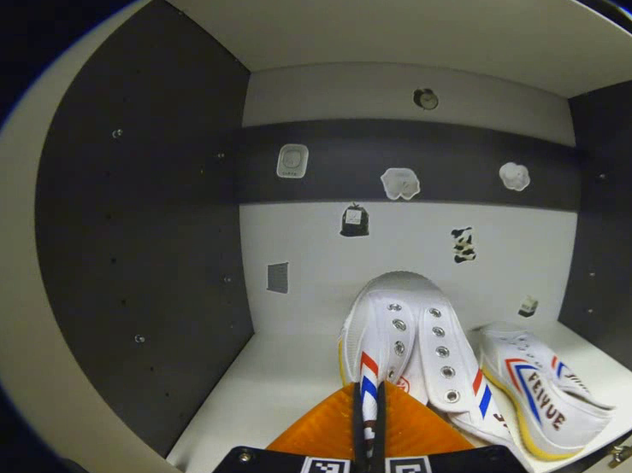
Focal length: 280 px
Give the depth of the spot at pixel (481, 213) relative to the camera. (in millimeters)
339 millimeters

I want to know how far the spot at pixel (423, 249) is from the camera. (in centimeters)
36.1 centimeters

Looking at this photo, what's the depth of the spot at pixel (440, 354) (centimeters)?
14.4 centimeters

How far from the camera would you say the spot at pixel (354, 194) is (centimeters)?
36.2 centimeters

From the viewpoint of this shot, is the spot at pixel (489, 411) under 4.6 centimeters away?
No

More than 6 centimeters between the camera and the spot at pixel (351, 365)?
Yes

